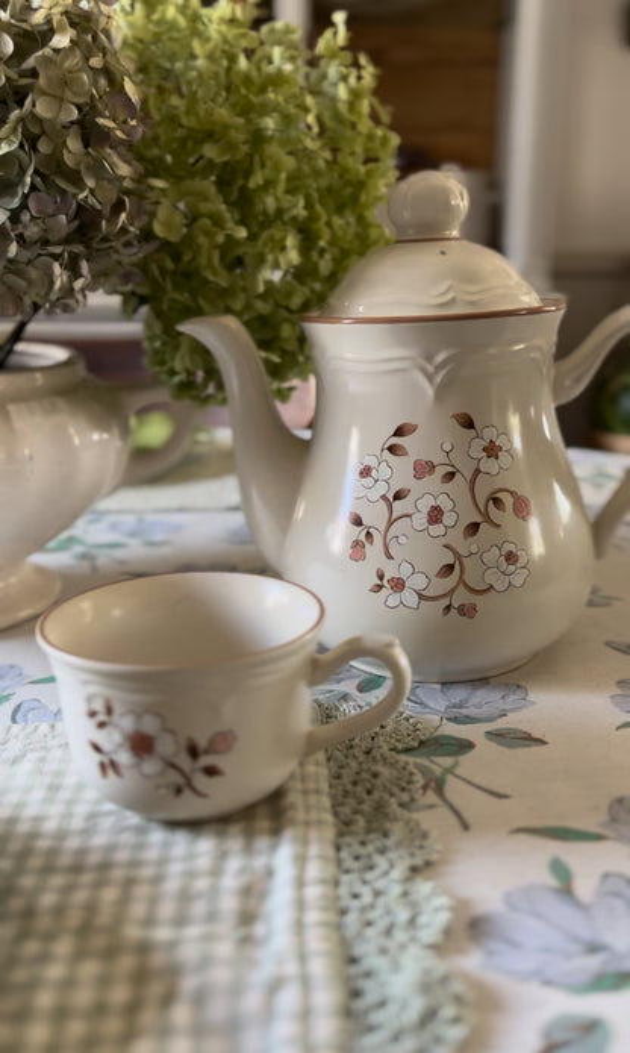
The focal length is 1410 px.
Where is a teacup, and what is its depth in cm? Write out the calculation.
Position in the image: (200, 688)
Opposite edges: (61, 691), (409, 682)
Apparent span = sqrt((409 - 61)^2 + (691 - 682)^2) = 348 px
True span: about 10.9 cm
Distance = focal length * true span / apparent span = 1410 * 10.9 / 348 = 44.2 cm
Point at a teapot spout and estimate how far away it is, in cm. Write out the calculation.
Position in the image: (256, 434)
Opposite edges: (223, 315), (280, 570)
Apparent span = sqrt((280 - 223)^2 + (570 - 315)^2) = 261 px
True span: about 10.7 cm
Distance = focal length * true span / apparent span = 1410 * 10.7 / 261 = 57.8 cm
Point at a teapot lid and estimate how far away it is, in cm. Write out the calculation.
Position in the image: (429, 262)
Opposite edges: (346, 274), (503, 256)
Apparent span = sqrt((503 - 346)^2 + (274 - 256)^2) = 158 px
True span: about 6.0 cm
Distance = focal length * true span / apparent span = 1410 * 6.0 / 158 = 53.5 cm
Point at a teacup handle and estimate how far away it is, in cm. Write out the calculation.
Position in the image: (373, 712)
Opposite edges: (309, 755), (392, 637)
Apparent span = sqrt((392 - 309)^2 + (755 - 637)^2) = 144 px
True span: about 4.7 cm
Distance = focal length * true span / apparent span = 1410 * 4.7 / 144 = 46.0 cm
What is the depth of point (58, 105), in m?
0.511
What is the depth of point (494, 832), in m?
0.444
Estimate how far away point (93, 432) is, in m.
0.608
